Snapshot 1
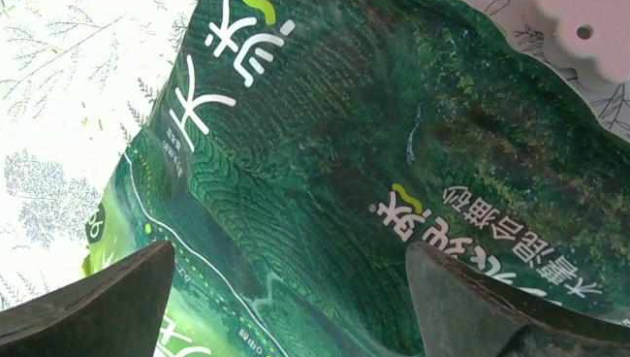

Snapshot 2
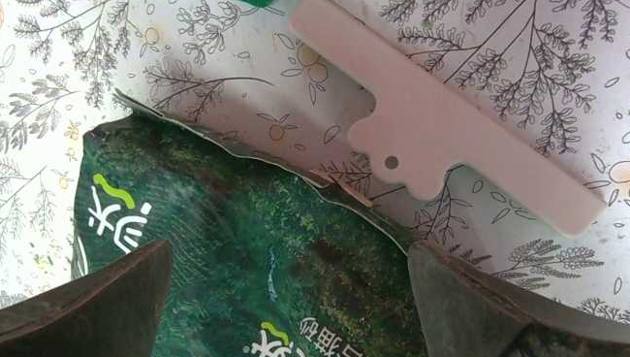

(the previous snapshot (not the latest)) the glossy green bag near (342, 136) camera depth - 15.5 centimeters
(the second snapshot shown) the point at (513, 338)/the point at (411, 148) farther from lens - the point at (411, 148)
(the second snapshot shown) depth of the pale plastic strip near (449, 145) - 17.5 centimeters
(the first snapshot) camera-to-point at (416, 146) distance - 16.2 centimeters
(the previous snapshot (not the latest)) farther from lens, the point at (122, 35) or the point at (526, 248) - the point at (122, 35)
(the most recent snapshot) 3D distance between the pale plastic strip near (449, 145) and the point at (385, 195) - 4.1 centimeters
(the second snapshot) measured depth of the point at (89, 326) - 8.6 centimeters
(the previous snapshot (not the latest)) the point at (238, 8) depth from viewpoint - 16.4 centimeters
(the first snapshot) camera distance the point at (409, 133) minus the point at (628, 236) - 2.8 centimeters
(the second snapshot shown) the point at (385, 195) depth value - 20.2 centimeters
